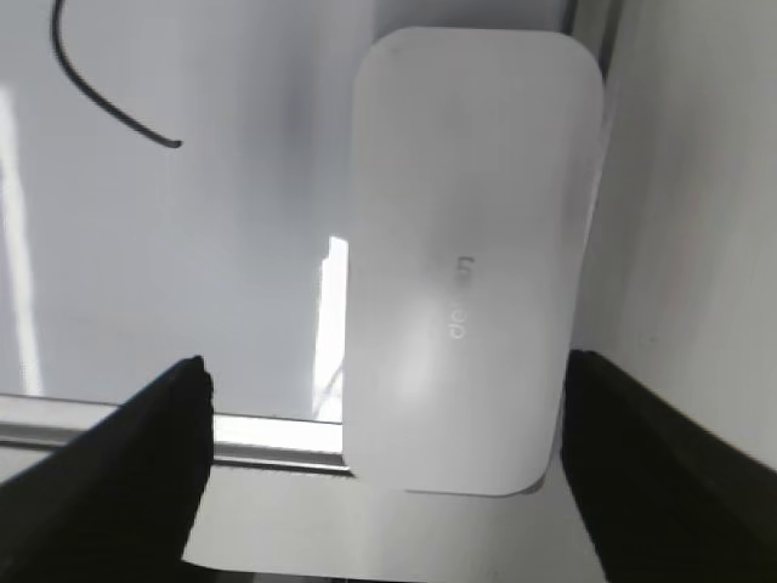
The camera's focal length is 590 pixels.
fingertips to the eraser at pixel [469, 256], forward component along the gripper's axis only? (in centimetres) 5.2
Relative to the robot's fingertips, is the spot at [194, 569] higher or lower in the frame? lower
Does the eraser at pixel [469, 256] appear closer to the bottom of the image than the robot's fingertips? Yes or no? no
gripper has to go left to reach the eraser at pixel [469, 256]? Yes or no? no
